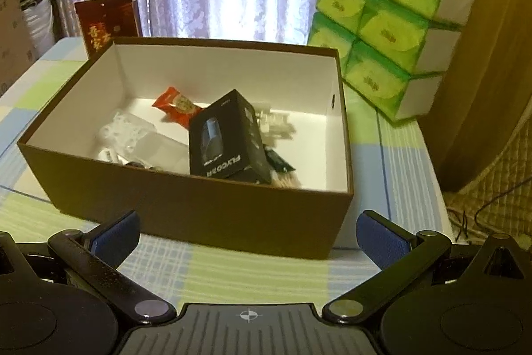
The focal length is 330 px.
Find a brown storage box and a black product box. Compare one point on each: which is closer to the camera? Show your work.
Brown storage box: at (297, 79), depth ≈ 46.8 cm
Black product box: at (225, 139), depth ≈ 36.9 cm
Compare the depths: 36.9 < 46.8
Closer: black product box
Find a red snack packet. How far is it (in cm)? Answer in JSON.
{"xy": [178, 107], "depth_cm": 47.8}
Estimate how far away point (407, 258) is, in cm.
7.3
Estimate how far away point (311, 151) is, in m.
0.450
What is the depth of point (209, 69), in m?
0.481
